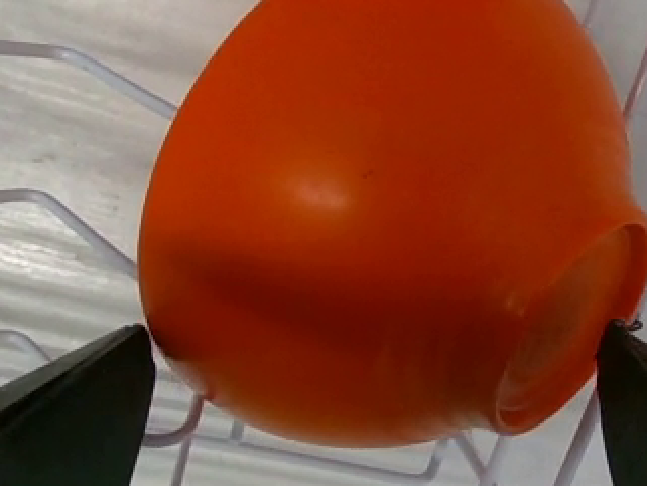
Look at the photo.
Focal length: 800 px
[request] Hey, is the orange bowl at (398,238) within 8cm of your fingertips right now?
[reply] yes
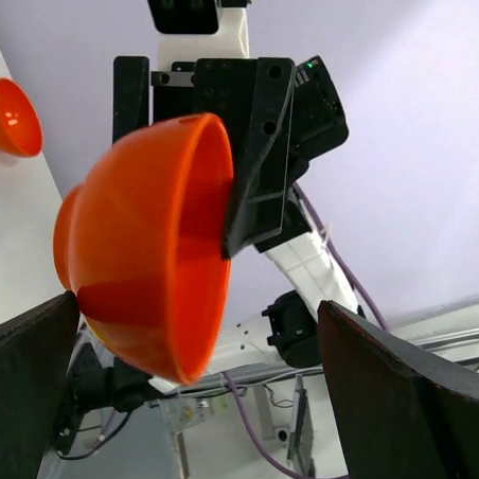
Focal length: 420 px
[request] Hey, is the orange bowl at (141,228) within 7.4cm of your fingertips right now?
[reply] yes
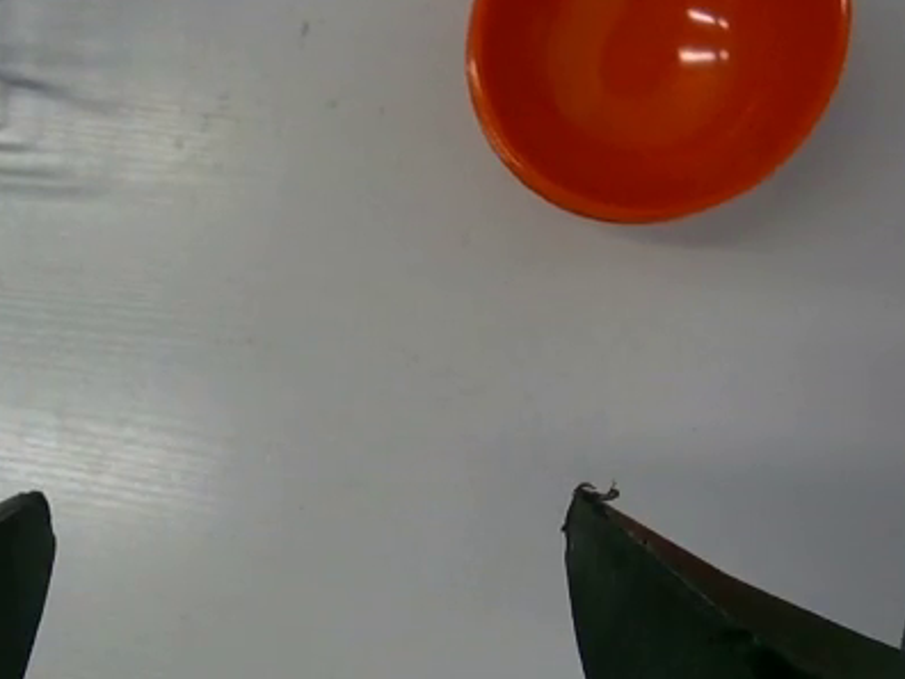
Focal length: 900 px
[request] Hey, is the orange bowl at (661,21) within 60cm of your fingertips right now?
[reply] yes
